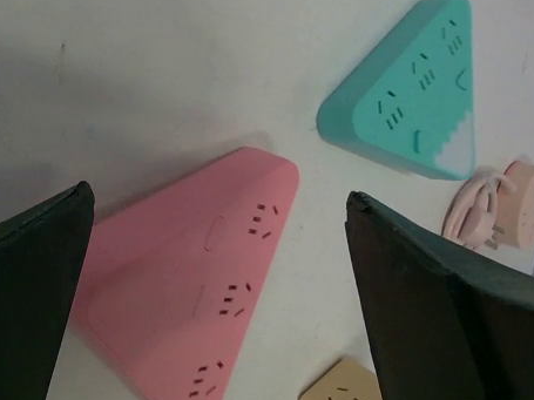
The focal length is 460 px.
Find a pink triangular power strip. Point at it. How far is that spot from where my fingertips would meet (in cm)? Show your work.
Where the fingertips would meet: at (218, 199), depth ≈ 14.9 cm
Pink triangular power strip: at (176, 265), depth ≈ 18.8 cm
Ahead = object depth − fingertip depth = 18.8 − 14.9 = 3.9 cm
Right of the fingertips ≈ -1.9 cm
Down from the fingertips ≈ 3.2 cm
Distance = √(ahead² + right² + down²) = √(3.9² + (-1.9)² + 3.2²) = 5.4 cm
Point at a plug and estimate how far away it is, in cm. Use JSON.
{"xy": [346, 397], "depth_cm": 32.9}
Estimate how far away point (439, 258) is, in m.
0.090
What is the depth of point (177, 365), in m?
0.205
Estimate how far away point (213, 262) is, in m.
0.206
